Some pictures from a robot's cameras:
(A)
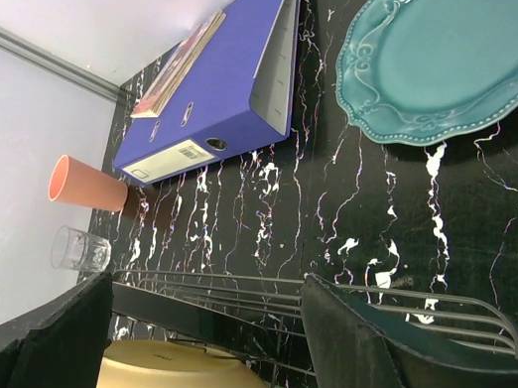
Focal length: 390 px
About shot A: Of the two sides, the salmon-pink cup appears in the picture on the left.
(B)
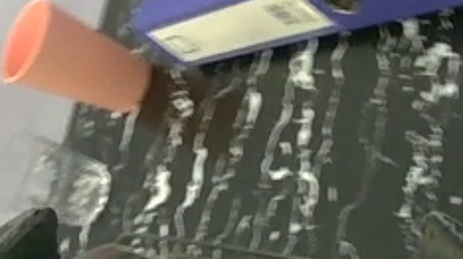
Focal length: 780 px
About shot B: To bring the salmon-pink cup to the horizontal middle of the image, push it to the right.
